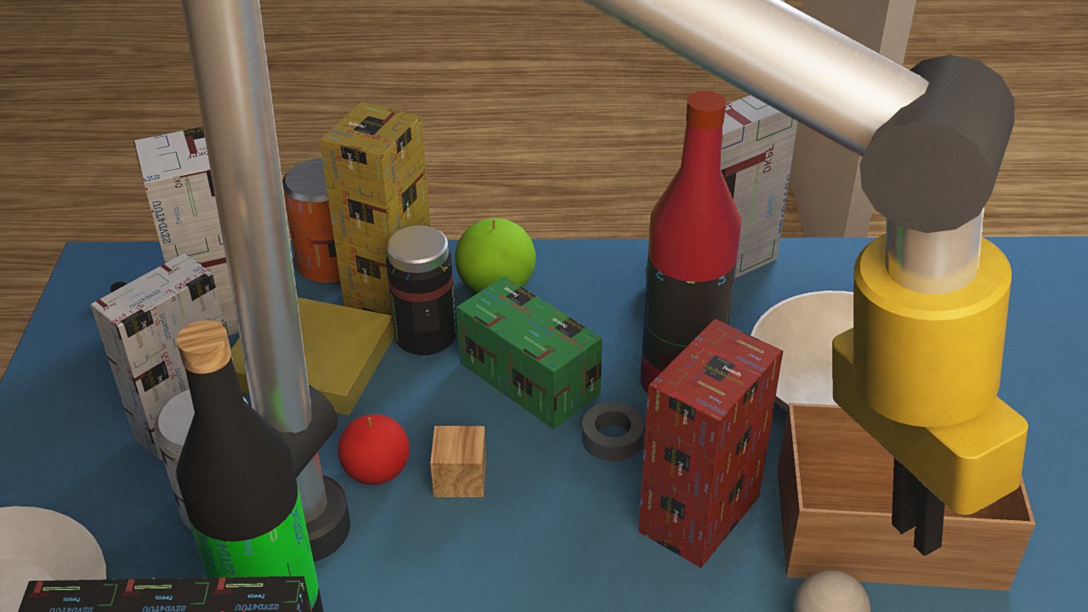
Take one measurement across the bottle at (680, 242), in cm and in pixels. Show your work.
Real size ≈ 7.3 cm
Endpoints: (648, 240), (737, 246)
Size in pixels = sqrt((737 - 648)^2 + (246 - 240)^2) = 89 px
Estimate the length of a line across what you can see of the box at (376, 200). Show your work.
Real size ≈ 20.7 cm
Endpoints: (368, 103), (386, 314)
Size in pixels = sqrt((386 - 368)^2 + (314 - 103)^2) = 212 px
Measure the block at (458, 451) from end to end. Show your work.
Real size ≈ 5.9 cm
Endpoints: (458, 426), (458, 496)
Size in pixels = 496 - 426 = 70 px
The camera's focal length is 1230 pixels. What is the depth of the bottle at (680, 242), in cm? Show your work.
Depth = focal length * real size / size in pixels = 1230 * 7.3 / 89 = 100.9 cm
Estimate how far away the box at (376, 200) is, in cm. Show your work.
Depth = focal length * real size / size in pixels = 1230 * 20.7 / 212 = 120.1 cm
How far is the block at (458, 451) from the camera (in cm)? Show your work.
Depth = focal length * real size / size in pixels = 1230 * 5.9 / 70 = 103.7 cm
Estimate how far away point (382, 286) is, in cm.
118.8
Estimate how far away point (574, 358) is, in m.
1.072
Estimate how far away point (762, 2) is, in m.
0.543
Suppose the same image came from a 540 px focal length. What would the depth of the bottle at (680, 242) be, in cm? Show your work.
Depth = focal length * real size / size in pixels = 540 * 7.3 / 89 = 44.3 cm
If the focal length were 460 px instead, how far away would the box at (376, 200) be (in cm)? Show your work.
Depth = focal length * real size / size in pixels = 460 * 20.7 / 212 = 44.9 cm
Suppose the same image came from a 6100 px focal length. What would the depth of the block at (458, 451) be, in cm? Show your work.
Depth = focal length * real size / size in pixels = 6100 * 5.9 / 70 = 514.1 cm
